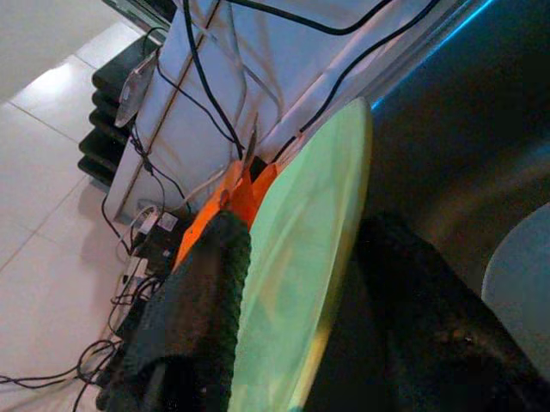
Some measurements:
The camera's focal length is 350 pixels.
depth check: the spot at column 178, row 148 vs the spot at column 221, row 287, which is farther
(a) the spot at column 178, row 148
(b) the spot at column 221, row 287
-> a
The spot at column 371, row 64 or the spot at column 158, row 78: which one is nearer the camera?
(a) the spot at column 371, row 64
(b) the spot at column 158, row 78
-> a
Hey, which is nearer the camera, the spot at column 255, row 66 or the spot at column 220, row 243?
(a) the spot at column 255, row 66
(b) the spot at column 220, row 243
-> b
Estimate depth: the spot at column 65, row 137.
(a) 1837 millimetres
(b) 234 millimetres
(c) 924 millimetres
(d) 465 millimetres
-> c
